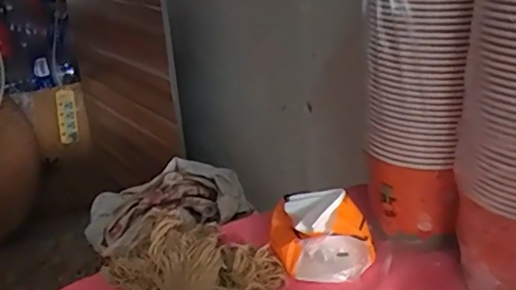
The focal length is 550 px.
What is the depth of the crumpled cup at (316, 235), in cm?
73.8
